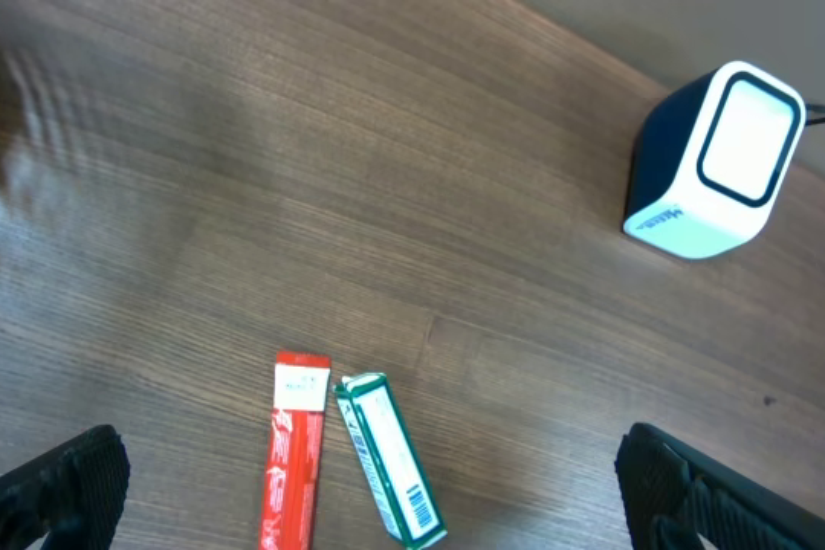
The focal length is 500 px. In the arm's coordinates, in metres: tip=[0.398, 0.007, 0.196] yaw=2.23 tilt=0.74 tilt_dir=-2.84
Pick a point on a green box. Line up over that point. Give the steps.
Green box: pixel (365, 399)
Where the gripper would land: (265, 410)
Offset right in the image ~ 0.051 m
Offset up in the image ~ 0.006 m
Image right, in the arm's axes = (cos(yaw), sin(yaw)) = (cos(2.23), sin(2.23)) = (-0.612, 0.790)
Image up, in the arm's axes = (-sin(yaw), cos(yaw)) = (-0.790, -0.612)
Move = offset right * image right + offset up * image up = 0.051 * (-0.612, 0.790) + 0.006 * (-0.790, -0.612) = (-0.036, 0.037) m
Target = tip + move = (0.398, 0.007) + (-0.036, 0.037) = (0.362, 0.044) m
Distance to move = sqrt((-0.036)**2 + 0.037**2) = 0.052 m
Lined up already (within 0.02 m)? 0.052 >= 0.02, so no
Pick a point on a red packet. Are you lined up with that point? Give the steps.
Red packet: pixel (298, 394)
Where the gripper would land: (265, 410)
Offset right in the image ~ 0.017 m
Offset up in the image ~ 0.009 m
Image right, in the arm's axes = (cos(yaw), sin(yaw)) = (cos(2.23), sin(2.23)) = (-0.612, 0.790)
Image up, in the arm's axes = (-sin(yaw), cos(yaw)) = (-0.790, -0.612)
Move = offset right * image right + offset up * image up = 0.017 * (-0.612, 0.790) + 0.009 * (-0.790, -0.612) = (-0.018, 0.008) m
Target = tip + move = (0.398, 0.007) + (-0.018, 0.008) = (0.380, 0.015) m
Distance to move = sqrt((-0.018)**2 + 0.008**2) = 0.01970 m
Lined up (within 0.02 m)? 0.01970 < 0.02, so yes
